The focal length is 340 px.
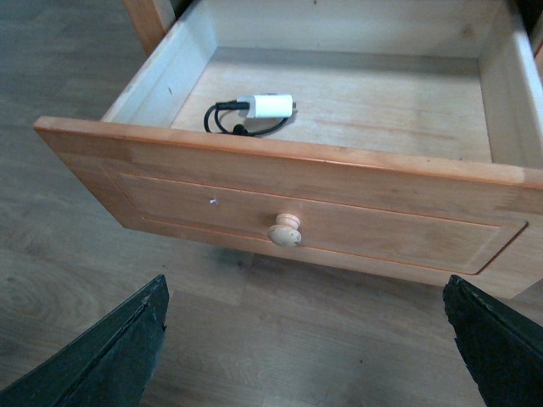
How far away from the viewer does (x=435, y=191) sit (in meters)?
0.194

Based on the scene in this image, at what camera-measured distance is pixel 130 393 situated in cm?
7.8

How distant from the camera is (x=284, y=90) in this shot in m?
0.401

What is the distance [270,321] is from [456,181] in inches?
17.28

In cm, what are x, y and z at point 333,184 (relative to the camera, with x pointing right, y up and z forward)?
(3.9, 1.5, 21.2)

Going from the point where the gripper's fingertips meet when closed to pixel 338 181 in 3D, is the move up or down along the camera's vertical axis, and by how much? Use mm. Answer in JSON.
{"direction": "up", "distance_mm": 39}

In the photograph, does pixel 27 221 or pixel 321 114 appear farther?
pixel 27 221

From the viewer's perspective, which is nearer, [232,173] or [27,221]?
[232,173]

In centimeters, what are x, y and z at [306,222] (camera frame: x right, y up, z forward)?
(2.6, -1.1, 25.5)

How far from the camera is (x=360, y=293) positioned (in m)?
0.568

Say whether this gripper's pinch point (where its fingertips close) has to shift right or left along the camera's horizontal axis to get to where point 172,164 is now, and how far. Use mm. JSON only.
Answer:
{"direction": "left", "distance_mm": 78}

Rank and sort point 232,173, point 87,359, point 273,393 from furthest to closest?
point 273,393
point 232,173
point 87,359

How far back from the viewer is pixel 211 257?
2.098ft

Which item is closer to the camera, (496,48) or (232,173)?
(232,173)

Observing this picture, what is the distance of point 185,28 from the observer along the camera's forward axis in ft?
1.247

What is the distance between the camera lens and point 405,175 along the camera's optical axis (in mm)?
190

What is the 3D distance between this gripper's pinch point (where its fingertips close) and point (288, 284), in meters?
0.504

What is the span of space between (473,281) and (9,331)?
73.6 cm

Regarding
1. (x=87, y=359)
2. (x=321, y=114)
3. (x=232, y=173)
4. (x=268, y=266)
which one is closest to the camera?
(x=87, y=359)

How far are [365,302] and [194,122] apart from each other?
393 mm

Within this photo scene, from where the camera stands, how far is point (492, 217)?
20.1 centimetres

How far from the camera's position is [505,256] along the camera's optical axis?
0.229 meters

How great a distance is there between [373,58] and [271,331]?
0.429m

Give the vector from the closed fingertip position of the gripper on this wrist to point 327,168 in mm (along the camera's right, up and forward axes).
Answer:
(25, 46, 101)

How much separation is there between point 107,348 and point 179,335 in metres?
0.542

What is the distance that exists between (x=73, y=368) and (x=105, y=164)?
9.11 inches

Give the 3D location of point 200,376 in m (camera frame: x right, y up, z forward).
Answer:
(-0.111, -0.264, 0.524)
